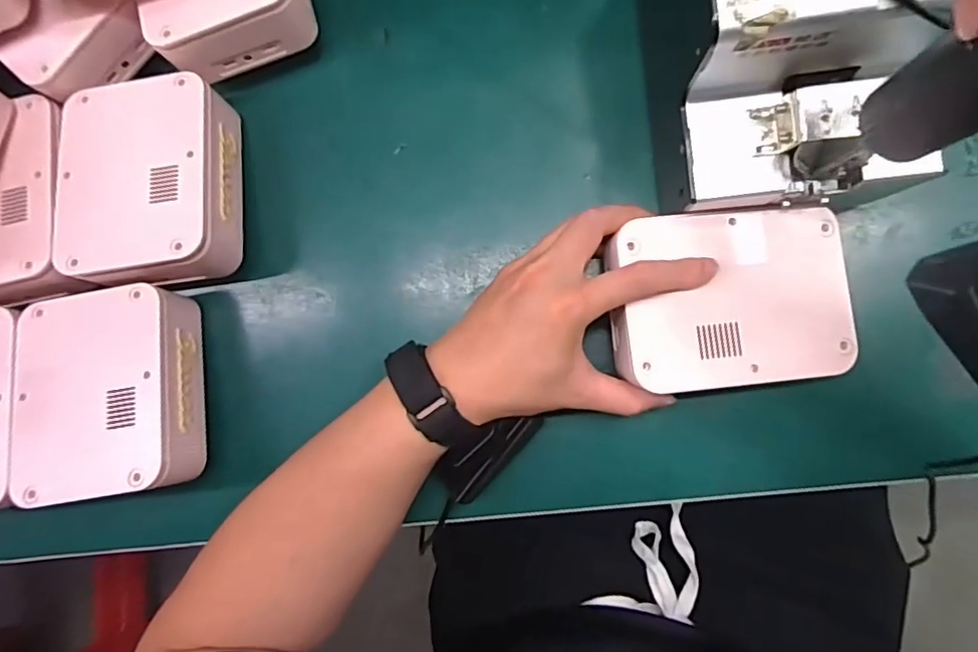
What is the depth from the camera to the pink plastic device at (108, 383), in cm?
36.4
